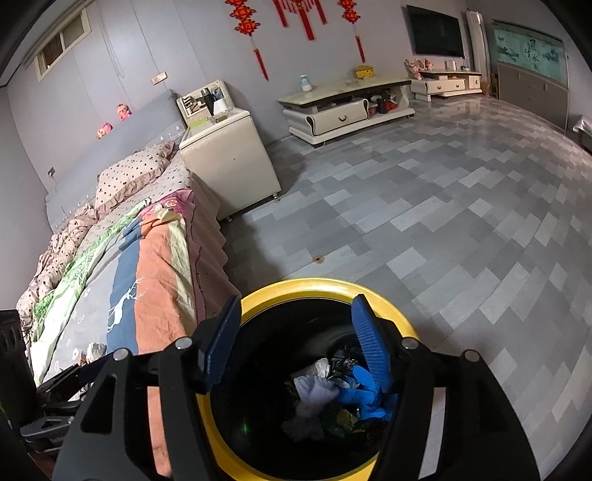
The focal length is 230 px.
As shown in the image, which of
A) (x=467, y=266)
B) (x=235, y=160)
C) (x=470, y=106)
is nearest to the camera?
(x=467, y=266)

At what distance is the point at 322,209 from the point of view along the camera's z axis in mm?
1279

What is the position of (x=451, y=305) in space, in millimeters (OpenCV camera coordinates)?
(571, 242, 675)

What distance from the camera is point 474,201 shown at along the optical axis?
0.975 m

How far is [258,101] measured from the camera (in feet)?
6.682

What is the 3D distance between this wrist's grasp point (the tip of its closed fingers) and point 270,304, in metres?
0.175

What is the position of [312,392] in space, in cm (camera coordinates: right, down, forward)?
(2.5, 24.7, 30.9)

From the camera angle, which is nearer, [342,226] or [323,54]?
[342,226]

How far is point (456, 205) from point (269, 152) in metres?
1.754

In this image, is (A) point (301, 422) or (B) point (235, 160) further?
(B) point (235, 160)

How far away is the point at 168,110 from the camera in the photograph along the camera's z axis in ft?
5.041

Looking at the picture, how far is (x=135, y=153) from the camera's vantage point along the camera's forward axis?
1476 mm

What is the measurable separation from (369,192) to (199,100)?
5.511ft

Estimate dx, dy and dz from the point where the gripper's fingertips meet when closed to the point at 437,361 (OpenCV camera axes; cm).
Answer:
(5.2, 0.9, -6.4)

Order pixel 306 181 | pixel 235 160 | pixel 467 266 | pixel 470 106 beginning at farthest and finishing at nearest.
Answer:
pixel 470 106 > pixel 306 181 > pixel 235 160 > pixel 467 266

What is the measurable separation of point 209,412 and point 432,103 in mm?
3568

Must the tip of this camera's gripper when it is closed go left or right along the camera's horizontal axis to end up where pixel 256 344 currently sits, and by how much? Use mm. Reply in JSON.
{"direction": "left", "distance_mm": 63}

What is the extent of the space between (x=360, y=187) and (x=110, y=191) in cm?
186.7

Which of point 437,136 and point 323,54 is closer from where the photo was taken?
point 437,136

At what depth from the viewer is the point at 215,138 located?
3.656ft

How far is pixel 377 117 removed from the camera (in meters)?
1.888

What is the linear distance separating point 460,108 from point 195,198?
126.32 inches

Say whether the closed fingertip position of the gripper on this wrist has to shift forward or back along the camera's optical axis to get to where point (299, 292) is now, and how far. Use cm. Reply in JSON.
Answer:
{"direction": "forward", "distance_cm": 15.9}

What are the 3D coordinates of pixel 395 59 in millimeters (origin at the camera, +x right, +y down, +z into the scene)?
(1332, -2455, 2121)

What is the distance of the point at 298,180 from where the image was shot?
62.24 inches

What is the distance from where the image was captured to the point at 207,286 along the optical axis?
565mm

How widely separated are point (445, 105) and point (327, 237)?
109.68 inches
